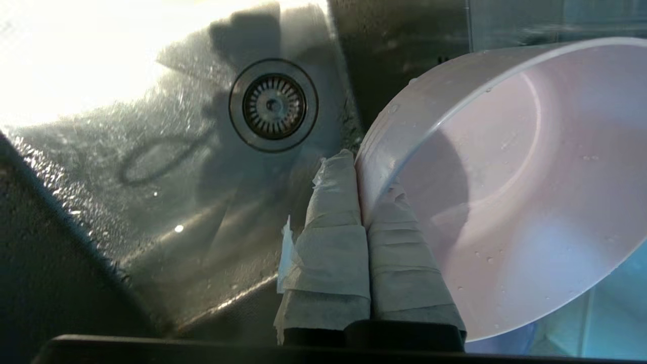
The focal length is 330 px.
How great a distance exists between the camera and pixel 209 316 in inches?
17.85

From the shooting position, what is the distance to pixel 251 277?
0.478 m

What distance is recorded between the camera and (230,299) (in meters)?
0.467

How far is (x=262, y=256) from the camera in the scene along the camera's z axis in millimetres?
480

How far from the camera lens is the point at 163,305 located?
1.406 ft

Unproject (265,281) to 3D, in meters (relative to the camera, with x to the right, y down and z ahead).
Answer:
(-0.088, 0.149, 0.488)

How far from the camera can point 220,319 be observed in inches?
18.01

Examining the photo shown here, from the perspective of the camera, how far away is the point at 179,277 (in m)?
0.432

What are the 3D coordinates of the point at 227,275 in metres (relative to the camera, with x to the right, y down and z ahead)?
(-0.138, 0.132, 0.460)

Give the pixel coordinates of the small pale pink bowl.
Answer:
(510, 182)

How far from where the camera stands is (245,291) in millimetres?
476
